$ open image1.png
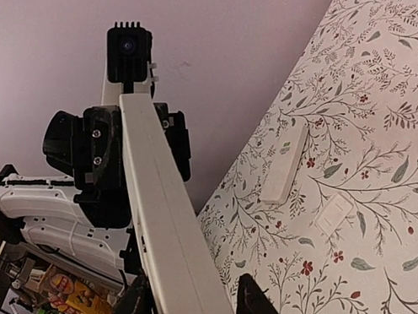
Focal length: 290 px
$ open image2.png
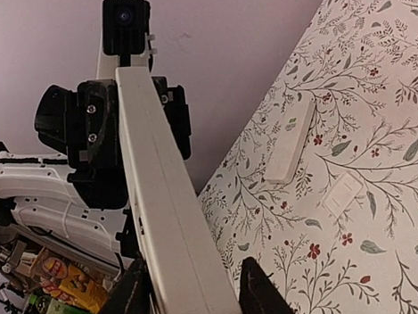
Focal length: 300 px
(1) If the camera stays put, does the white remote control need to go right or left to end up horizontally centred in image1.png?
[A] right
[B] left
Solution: B
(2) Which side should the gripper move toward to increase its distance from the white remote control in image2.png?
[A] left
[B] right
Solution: A
